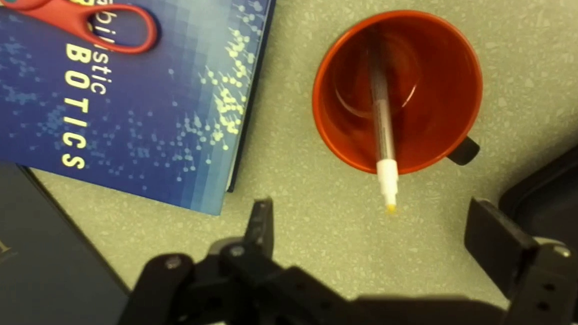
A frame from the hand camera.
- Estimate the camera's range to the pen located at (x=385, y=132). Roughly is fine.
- 0.21m
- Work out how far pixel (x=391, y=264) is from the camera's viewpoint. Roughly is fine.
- 0.34m
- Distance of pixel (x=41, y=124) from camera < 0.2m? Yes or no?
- No
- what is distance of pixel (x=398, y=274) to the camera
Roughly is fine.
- 0.34m
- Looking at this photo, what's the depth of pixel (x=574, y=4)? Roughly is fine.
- 0.24m
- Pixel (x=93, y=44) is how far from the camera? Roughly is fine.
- 0.25m
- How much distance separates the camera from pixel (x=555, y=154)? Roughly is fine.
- 0.28m
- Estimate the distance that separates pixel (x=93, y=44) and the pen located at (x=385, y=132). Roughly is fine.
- 0.20m
